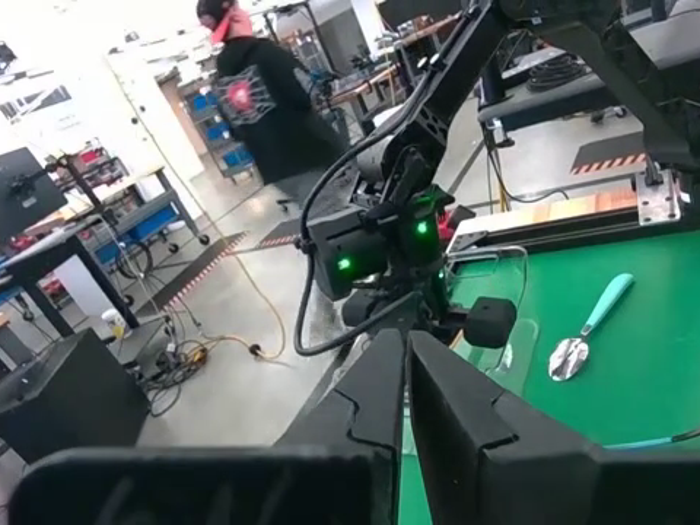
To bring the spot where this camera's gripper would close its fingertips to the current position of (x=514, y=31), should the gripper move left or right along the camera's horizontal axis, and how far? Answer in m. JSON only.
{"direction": "right", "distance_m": 0.143}

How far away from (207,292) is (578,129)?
3115mm

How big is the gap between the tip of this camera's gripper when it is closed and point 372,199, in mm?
336

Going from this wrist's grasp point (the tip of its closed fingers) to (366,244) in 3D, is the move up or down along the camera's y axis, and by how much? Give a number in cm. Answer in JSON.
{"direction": "up", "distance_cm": 3.7}

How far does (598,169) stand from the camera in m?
2.788

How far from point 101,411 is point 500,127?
2.137 metres

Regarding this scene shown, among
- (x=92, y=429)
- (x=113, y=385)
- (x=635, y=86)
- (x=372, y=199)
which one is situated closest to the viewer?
(x=372, y=199)

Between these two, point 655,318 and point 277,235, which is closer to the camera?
point 655,318

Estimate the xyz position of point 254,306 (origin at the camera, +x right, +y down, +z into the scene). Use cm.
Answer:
(-64.4, 30.1, 321.1)

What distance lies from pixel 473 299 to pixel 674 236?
283 mm

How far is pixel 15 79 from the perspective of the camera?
4524 millimetres

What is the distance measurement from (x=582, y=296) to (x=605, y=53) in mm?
293

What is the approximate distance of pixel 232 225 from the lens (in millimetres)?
5226

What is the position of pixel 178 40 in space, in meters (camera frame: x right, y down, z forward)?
(-1.955, -2.539, 5.430)

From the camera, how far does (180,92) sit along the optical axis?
5.537 meters

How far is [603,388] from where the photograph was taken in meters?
0.472

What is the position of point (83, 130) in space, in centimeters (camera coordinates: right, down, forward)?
(-276.9, -137.4, 496.1)

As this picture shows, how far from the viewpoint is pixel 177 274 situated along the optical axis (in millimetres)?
4410

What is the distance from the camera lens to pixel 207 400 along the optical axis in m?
2.444

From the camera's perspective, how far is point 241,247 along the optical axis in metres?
4.454

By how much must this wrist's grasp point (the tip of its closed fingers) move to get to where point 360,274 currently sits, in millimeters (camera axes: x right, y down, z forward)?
(-2, -8, 339)

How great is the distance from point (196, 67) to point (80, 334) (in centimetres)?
417.5

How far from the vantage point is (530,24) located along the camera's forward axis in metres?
0.466

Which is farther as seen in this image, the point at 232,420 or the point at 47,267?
the point at 47,267

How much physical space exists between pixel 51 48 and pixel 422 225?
18.298 ft

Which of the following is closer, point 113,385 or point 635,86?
point 635,86

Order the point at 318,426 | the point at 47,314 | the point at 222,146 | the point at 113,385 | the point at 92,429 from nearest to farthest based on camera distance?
the point at 318,426, the point at 92,429, the point at 113,385, the point at 47,314, the point at 222,146
